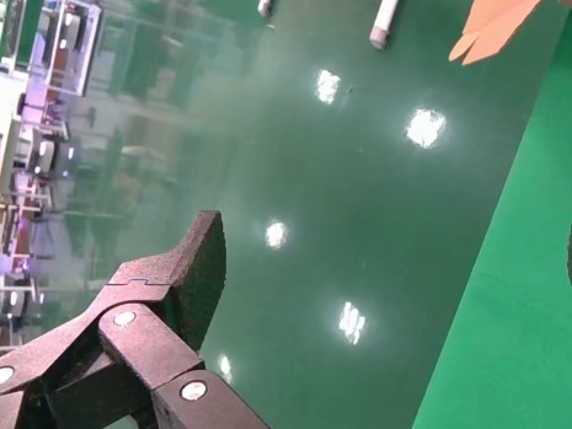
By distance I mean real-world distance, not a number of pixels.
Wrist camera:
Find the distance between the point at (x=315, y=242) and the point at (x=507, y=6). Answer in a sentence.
The point at (x=315, y=242) and the point at (x=507, y=6) are 165 cm apart.
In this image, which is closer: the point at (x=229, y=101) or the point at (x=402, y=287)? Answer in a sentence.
In the comparison between the point at (x=229, y=101) and the point at (x=402, y=287), the closer to the camera is the point at (x=402, y=287).
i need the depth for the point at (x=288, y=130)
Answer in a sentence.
From where the picture was taken, the point at (x=288, y=130) is about 228 cm away.
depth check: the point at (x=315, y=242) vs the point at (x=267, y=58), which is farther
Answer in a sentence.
Of the point at (x=315, y=242) and the point at (x=267, y=58), the more remote from the camera is the point at (x=267, y=58).
